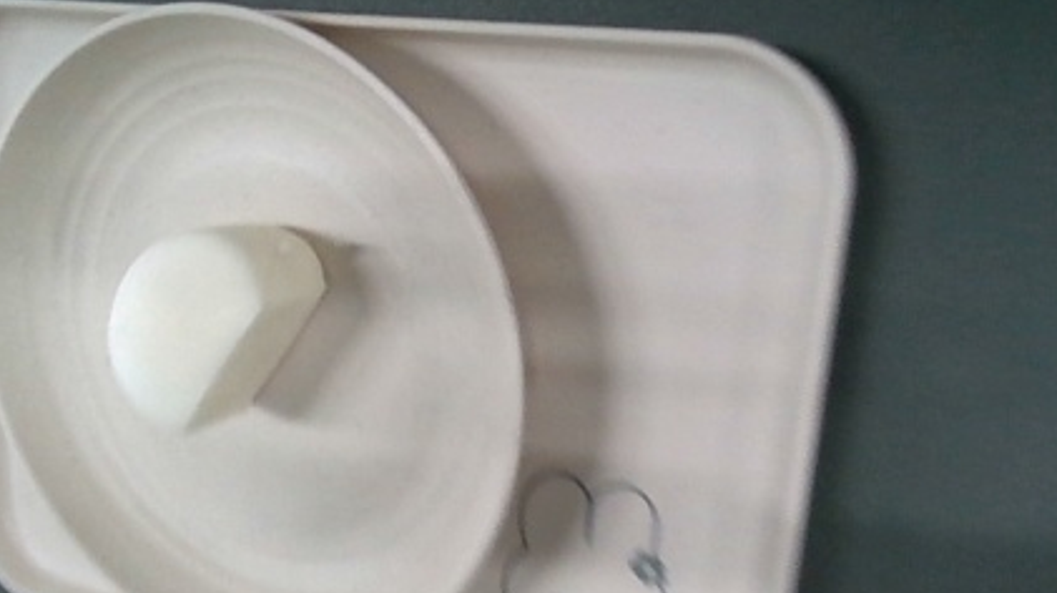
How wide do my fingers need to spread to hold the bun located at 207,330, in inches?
approximately 2.0 in

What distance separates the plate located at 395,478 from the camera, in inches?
approximately 11.9 in

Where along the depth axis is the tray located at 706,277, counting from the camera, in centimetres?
approximately 25.0 cm

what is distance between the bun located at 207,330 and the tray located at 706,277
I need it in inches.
approximately 5.3 in

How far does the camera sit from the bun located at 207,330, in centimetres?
approximately 26.5 cm

